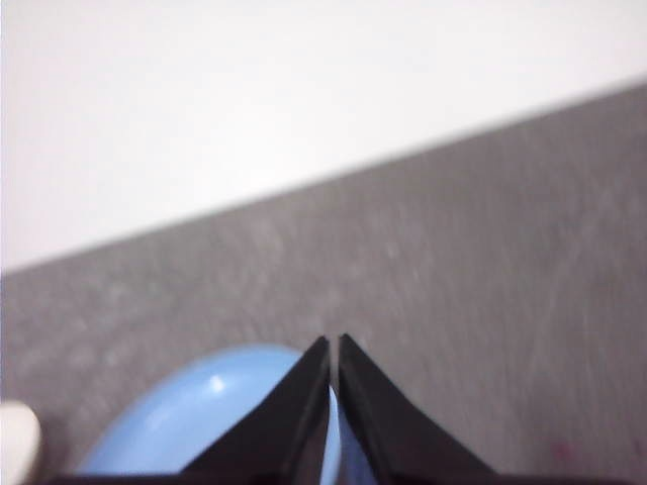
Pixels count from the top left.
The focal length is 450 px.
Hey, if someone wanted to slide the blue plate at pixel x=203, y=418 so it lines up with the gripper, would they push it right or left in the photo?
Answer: Right.
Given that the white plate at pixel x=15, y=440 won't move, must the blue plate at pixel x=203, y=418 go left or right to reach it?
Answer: Left.
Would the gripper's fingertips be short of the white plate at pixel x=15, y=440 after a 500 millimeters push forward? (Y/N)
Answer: N.
